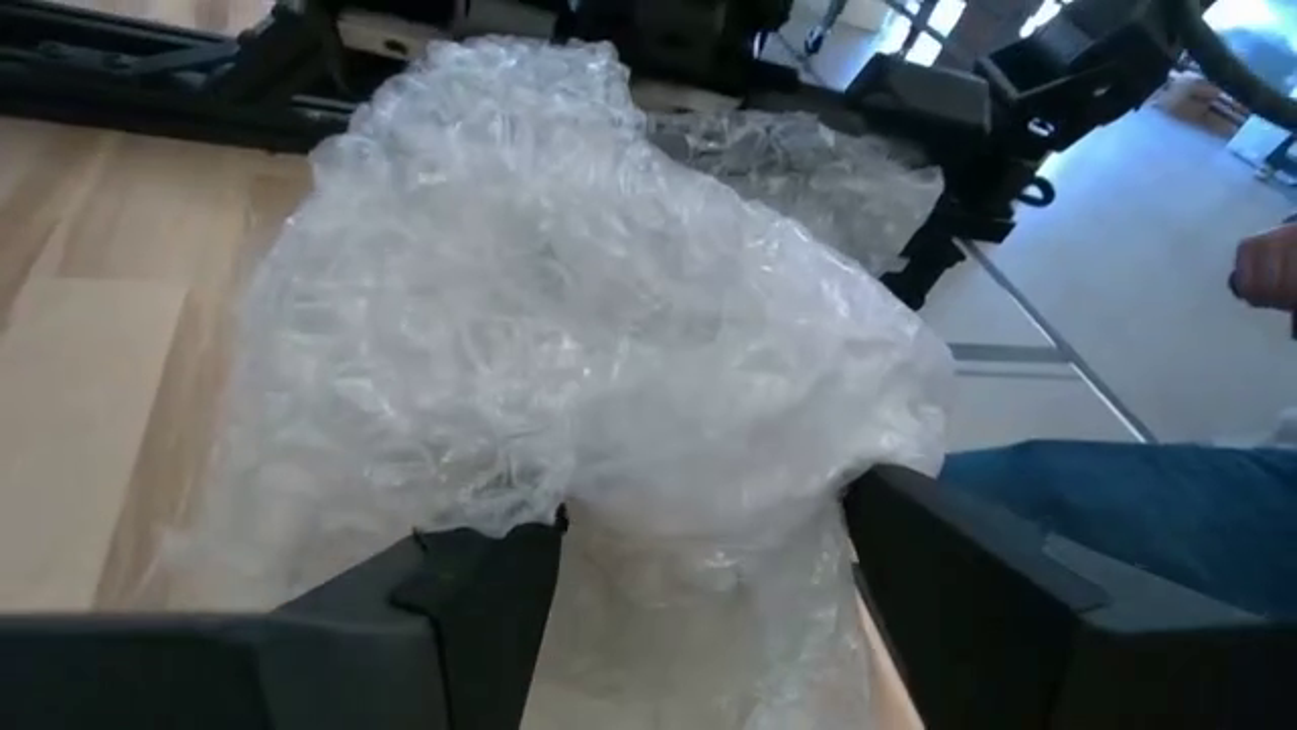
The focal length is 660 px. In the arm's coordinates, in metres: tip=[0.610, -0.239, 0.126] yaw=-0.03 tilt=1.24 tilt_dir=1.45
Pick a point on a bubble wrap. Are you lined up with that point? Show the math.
Bubble wrap: at (552, 331)
Where the gripper would land if lowered vertically: (714, 486)
Error right in the picture ≈ -0.031 m
Error up in the picture ≈ 0.011 m
Picture right, in the arm's axes = (cos(yaw), sin(yaw)) = (cos(-0.03), sin(-0.03)) = (1.000, -0.030)
Picture up, in the arm's axes = (-sin(yaw), cos(yaw)) = (0.030, 1.000)
Move = error right · picture right + error up · picture up = -0.031 · (1.000, -0.030) + 0.011 · (0.030, 1.000) = (-0.031, 0.012) m
New position = tip + move = (0.610, -0.239) + (-0.031, 0.012) = (0.579, -0.227) m
Distance to move = √((-0.031)² + 0.012²) = 0.033 m
Lined up (within 0.02 m)? 0.033 ≥ 0.02, so no
